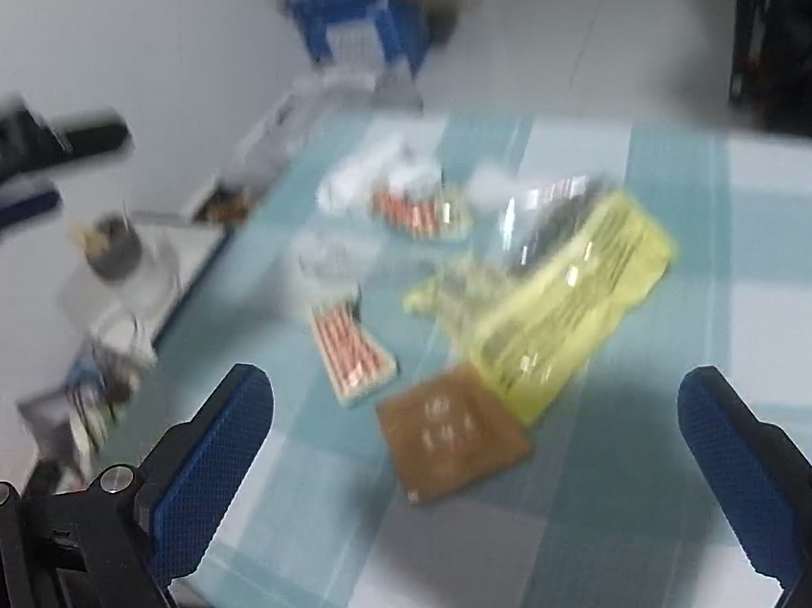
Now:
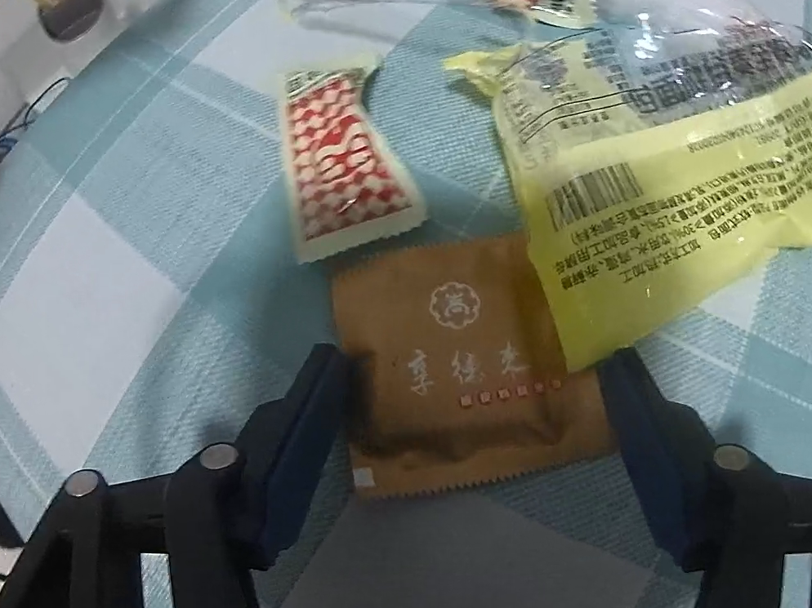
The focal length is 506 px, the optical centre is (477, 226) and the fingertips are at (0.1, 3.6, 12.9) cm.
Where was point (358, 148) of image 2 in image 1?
[358, 339]
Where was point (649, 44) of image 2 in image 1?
[504, 232]
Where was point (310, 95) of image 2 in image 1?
[325, 315]
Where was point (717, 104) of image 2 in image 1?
[552, 255]
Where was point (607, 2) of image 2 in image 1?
[477, 212]
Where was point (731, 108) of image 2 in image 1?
[560, 254]
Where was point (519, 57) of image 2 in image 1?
[437, 284]
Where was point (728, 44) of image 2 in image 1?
[549, 212]
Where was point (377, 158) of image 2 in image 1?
[368, 345]
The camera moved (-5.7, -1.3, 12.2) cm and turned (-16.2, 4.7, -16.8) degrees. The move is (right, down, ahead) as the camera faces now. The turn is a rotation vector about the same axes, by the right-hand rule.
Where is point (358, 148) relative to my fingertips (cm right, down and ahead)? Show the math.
Match in image 1: (358, 339)
Lens distortion: too large to triangulate
Depth by eye ≈ 13.5 cm
Right of the camera = (x - centre x) * depth / focal length = (358 - 477) * 13.5 / 506 = -3.2 cm
Down from the camera = (y - centre y) * depth / focal length = (148 - 226) * 13.5 / 506 = -2.1 cm
From the fingertips = (right, down, depth) - fingertips = (-3.2, -2.1, 13.5) - (0.1, 3.6, 12.9) = (-3.3, -5.7, 0.6) cm
Between the fingers? no
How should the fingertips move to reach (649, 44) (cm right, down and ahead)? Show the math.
Match in image 1: (504, 232)
Lens distortion: too large to triangulate
Depth by eye ≈ 16.0 cm
Right of the camera ≈ 6.0 cm
Down from the camera ≈ -6.3 cm
From the fingertips = (right, down, depth) - fingertips = (6.0, -6.3, 16.0) - (0.1, 3.6, 12.9) = (5.9, -9.9, 3.1) cm
Between the fingers? no
